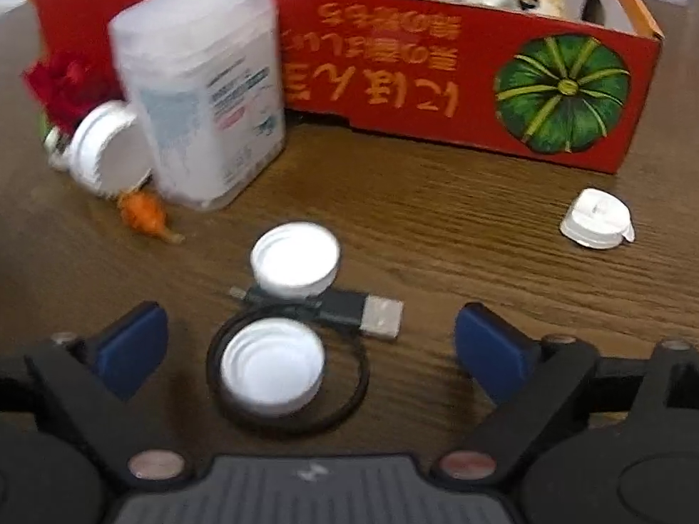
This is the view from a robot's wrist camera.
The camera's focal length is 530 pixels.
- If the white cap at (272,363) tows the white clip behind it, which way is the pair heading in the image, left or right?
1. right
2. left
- 2
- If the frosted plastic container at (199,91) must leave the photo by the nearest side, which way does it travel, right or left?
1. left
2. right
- 1
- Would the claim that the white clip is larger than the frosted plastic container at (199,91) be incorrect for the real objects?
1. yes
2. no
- 1
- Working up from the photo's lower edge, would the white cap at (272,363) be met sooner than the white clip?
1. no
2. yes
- 2
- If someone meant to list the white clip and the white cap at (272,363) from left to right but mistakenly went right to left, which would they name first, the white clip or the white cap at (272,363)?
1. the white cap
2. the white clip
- 2
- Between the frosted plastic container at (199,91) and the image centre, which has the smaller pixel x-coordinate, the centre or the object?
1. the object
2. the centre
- 1
